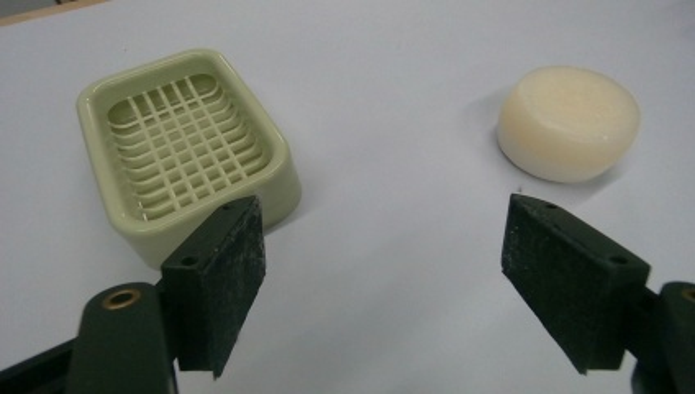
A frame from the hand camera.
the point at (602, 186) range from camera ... 19.5cm
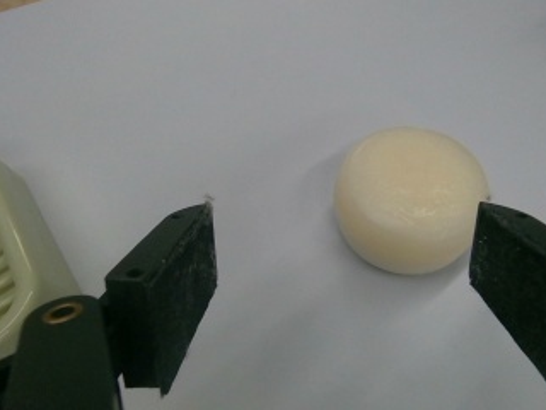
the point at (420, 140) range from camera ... 16.3cm
